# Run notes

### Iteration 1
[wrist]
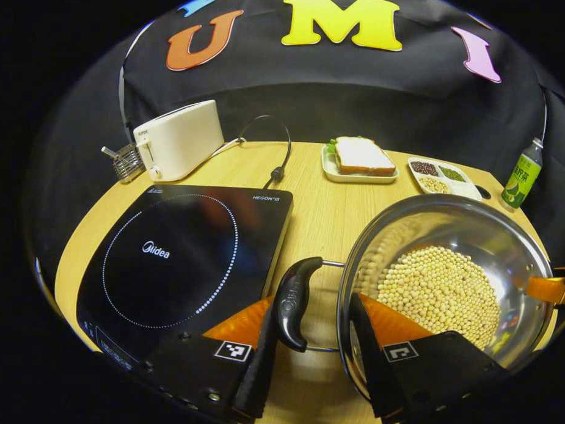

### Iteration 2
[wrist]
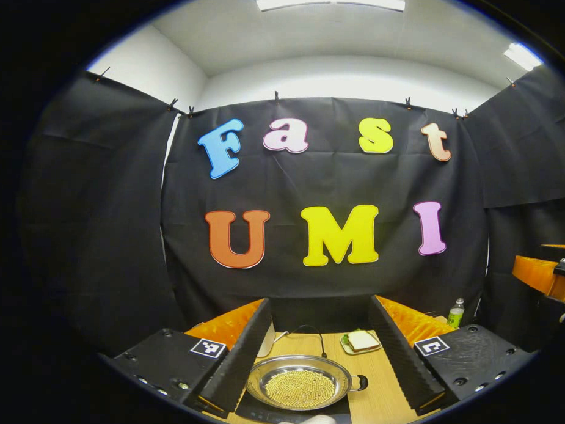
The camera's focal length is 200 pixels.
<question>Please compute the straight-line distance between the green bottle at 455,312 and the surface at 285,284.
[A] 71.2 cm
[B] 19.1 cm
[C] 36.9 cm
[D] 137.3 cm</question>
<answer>[A]</answer>
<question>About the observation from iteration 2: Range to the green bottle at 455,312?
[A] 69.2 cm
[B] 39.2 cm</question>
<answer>[B]</answer>
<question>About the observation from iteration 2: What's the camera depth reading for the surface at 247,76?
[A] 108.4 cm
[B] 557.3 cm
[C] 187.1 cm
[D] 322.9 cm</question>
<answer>[A]</answer>
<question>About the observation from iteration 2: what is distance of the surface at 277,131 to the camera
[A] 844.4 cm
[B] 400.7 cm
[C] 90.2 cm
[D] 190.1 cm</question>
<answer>[C]</answer>
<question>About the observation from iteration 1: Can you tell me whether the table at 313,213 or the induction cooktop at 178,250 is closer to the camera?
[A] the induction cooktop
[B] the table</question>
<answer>[A]</answer>
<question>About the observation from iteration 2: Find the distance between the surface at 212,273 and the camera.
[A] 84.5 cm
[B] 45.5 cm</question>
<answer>[A]</answer>
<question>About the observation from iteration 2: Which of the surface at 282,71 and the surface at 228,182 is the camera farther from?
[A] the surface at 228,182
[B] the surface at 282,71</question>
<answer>[B]</answer>
